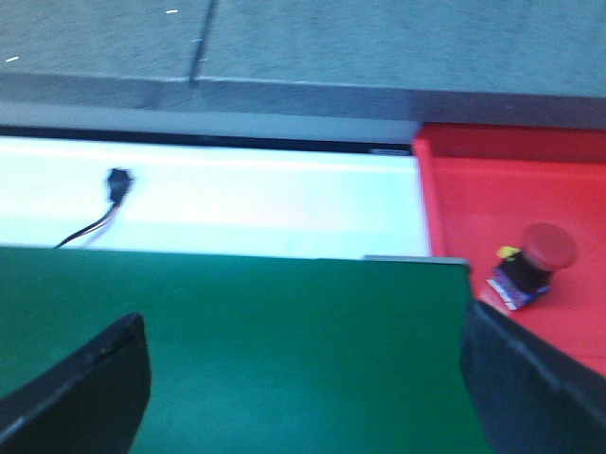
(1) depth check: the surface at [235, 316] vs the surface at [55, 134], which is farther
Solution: The surface at [55, 134].
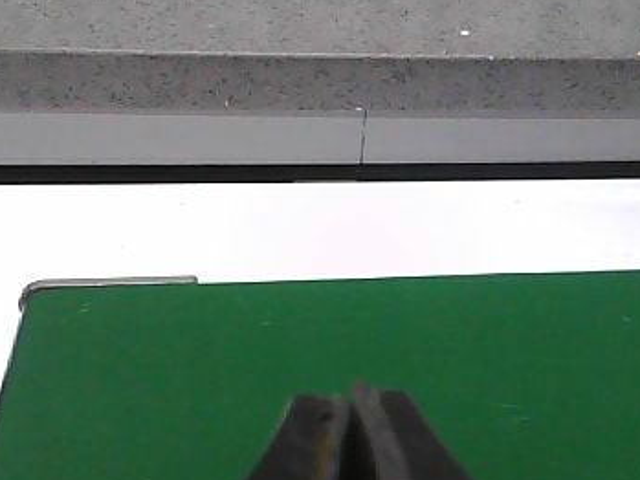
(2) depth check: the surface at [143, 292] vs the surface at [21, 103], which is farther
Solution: The surface at [21, 103].
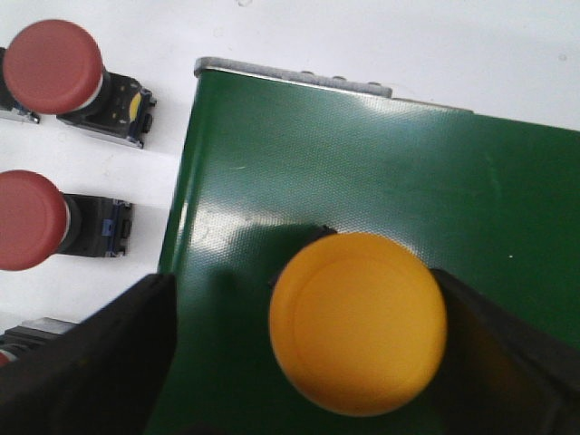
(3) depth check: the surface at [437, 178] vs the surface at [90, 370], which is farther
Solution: The surface at [437, 178].
